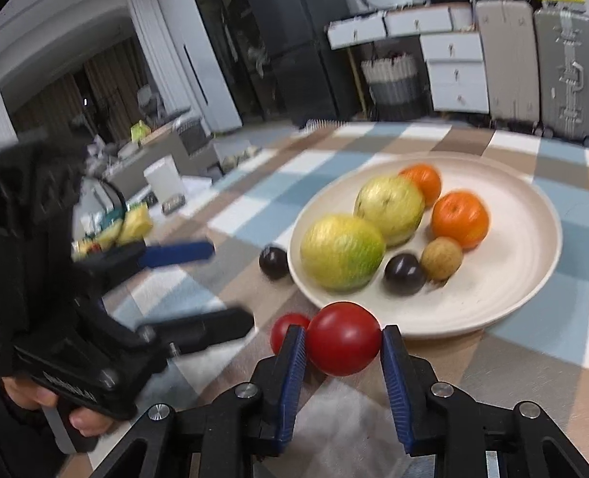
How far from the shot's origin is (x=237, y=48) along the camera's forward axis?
2475mm

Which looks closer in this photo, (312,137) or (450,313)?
(450,313)

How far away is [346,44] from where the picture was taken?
68.11 inches

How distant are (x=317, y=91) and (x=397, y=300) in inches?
88.77

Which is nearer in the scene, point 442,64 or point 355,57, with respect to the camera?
point 442,64

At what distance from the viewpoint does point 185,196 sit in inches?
32.83

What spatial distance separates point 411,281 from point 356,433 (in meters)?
0.10

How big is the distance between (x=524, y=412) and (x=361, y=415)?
0.332 ft

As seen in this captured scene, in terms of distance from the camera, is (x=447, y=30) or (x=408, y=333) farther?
(x=447, y=30)

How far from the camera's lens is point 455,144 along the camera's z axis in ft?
1.11

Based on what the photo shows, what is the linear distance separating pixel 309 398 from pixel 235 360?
67mm

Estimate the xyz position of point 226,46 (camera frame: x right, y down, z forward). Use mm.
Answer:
(-788, -1991, 2544)

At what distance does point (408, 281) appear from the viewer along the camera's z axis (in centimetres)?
17.3

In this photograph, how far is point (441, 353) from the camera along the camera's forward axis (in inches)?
5.66

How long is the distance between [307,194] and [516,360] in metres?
0.29

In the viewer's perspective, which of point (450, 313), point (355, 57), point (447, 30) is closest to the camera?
point (450, 313)

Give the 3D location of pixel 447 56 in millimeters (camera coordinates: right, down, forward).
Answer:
(846, -1120, 1339)

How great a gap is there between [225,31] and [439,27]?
212.2cm

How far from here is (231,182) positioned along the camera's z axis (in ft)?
1.62

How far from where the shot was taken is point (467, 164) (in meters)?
0.24

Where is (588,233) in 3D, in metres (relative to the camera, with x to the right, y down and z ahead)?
(0.238, -0.011, 0.151)

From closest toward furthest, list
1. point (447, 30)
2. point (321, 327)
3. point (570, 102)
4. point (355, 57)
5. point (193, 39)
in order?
point (321, 327) < point (570, 102) < point (447, 30) < point (355, 57) < point (193, 39)

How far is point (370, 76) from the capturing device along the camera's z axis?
5.848 ft
